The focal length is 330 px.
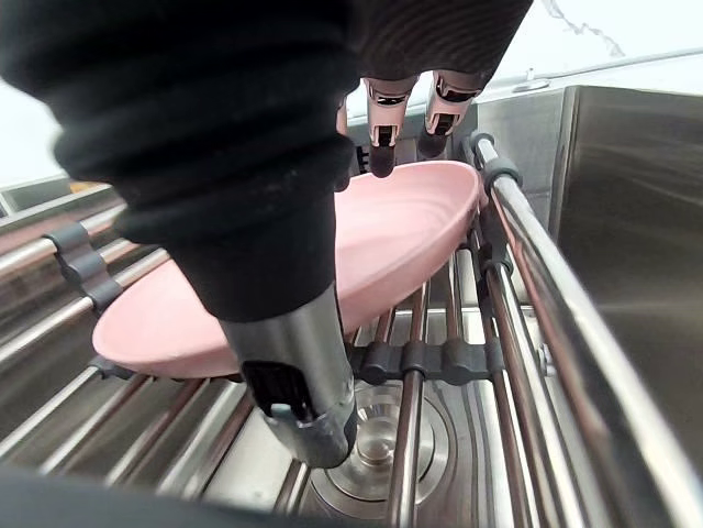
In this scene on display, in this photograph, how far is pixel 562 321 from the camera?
0.145 feet

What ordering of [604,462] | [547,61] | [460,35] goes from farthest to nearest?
[547,61], [460,35], [604,462]

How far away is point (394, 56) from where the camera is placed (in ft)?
0.22

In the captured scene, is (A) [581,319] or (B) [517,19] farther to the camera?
(B) [517,19]

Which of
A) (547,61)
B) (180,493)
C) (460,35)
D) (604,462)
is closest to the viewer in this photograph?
(604,462)

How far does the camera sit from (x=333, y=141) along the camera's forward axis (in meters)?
0.05

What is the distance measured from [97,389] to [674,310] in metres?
0.31

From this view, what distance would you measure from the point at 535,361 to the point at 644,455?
0.05 metres

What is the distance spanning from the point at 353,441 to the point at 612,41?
0.45 meters

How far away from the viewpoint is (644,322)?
7.15 inches

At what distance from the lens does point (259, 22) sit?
36mm

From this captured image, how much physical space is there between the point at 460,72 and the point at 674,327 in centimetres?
17.6

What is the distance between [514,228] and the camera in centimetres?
6.7

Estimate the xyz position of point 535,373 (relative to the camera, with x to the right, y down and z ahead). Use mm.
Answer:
(40, 20, 69)

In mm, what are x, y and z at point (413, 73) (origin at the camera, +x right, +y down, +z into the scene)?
(17, -49, 79)

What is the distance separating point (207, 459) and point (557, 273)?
198mm

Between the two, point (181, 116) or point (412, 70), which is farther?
point (412, 70)

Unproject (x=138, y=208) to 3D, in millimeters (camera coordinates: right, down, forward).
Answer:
(-27, -9, 44)

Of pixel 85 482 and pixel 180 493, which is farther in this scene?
pixel 180 493

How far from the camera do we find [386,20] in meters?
0.06

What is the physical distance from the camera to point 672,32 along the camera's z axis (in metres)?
0.30

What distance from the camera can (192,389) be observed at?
0.18 meters

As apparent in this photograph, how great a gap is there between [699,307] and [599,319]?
0.18 m
